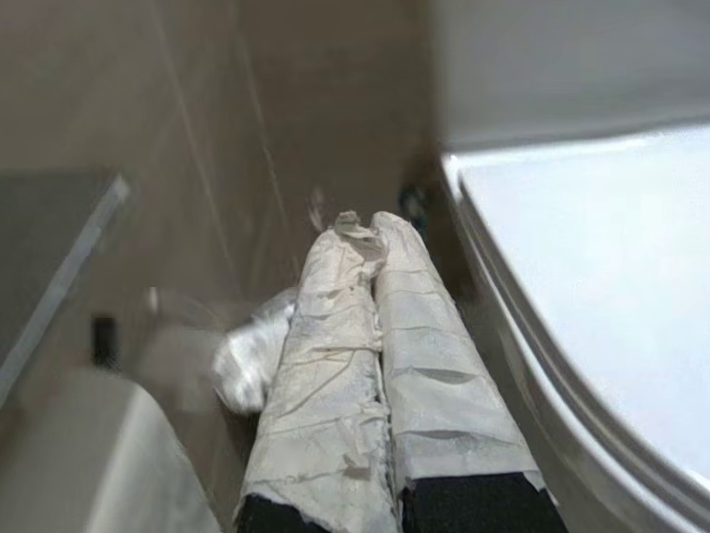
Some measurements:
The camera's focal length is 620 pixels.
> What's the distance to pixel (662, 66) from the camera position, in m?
0.70 metres
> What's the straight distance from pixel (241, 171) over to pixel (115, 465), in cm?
55 centimetres
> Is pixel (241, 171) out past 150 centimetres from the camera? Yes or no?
no
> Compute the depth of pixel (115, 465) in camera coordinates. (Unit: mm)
253 millimetres
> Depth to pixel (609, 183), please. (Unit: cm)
64 centimetres
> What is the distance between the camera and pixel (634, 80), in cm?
71 centimetres
